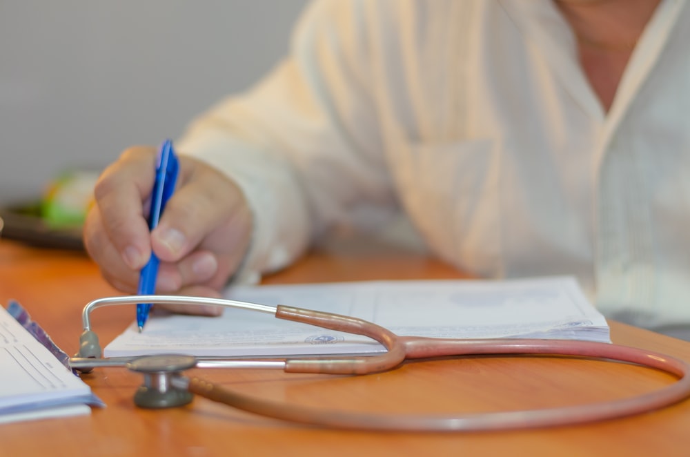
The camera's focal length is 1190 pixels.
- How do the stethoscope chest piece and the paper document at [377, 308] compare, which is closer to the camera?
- The stethoscope chest piece is closer.
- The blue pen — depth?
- Around 780 mm.
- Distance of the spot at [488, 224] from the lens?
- Approximately 995 mm.
